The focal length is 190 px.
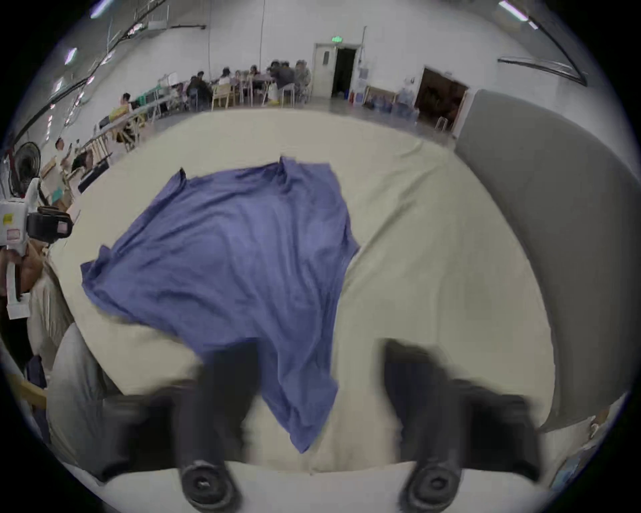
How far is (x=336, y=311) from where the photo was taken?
0.241 meters

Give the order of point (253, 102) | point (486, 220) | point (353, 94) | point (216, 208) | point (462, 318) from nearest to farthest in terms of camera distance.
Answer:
point (462, 318) < point (216, 208) < point (486, 220) < point (253, 102) < point (353, 94)

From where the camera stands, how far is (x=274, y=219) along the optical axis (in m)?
0.317

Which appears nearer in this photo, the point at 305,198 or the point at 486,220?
the point at 305,198

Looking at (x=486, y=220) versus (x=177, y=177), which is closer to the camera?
(x=177, y=177)

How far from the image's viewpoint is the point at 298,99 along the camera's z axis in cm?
390.8

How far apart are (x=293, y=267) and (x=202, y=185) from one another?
31.2 cm

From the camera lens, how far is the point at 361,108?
14.530ft

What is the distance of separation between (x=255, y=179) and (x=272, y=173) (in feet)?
0.135

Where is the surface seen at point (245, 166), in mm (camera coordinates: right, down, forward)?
(-205, -247, 455)

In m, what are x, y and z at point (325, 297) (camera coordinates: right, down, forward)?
(0.006, 0.055, 0.250)

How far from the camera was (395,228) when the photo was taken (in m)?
0.351

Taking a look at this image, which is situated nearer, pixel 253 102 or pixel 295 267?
pixel 295 267

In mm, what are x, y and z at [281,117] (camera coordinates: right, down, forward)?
(-211, -765, 848)

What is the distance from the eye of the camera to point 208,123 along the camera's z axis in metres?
0.818

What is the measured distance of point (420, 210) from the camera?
0.405 metres

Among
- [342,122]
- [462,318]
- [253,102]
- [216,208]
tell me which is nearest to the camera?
[462,318]

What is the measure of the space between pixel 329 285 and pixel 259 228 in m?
0.152

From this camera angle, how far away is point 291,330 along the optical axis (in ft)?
0.715

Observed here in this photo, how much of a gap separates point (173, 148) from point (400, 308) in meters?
0.990

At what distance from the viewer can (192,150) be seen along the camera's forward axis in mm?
540

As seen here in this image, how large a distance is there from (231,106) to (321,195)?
582.6 centimetres

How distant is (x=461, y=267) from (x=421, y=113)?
758.6cm
